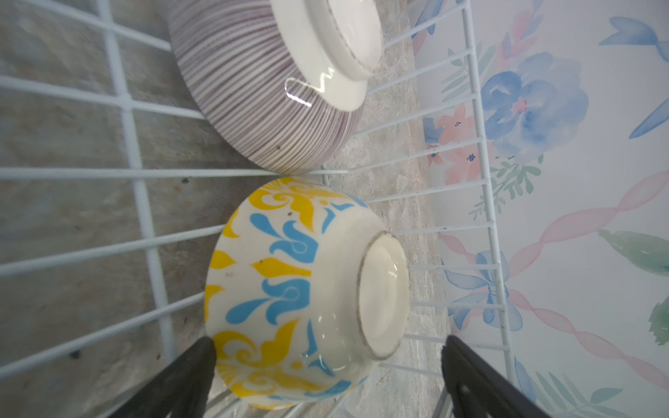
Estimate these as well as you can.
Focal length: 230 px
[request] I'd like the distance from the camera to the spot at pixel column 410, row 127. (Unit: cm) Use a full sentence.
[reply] The z-distance from the camera to the spot at pixel column 410, row 127 is 37.3 centimeters.
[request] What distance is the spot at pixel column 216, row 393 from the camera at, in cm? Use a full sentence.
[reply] Looking through the camera, the spot at pixel column 216, row 393 is about 12.6 centimeters away.
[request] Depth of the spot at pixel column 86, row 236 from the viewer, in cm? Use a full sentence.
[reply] The spot at pixel column 86, row 236 lies at roughly 9.5 centimeters from the camera.
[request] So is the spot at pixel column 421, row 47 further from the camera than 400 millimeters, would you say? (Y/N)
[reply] Y
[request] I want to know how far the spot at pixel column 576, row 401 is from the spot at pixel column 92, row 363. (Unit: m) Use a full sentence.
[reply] The vector from the spot at pixel column 576, row 401 to the spot at pixel column 92, row 363 has a length of 0.633 meters.
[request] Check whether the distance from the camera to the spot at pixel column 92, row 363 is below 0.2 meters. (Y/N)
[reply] Y
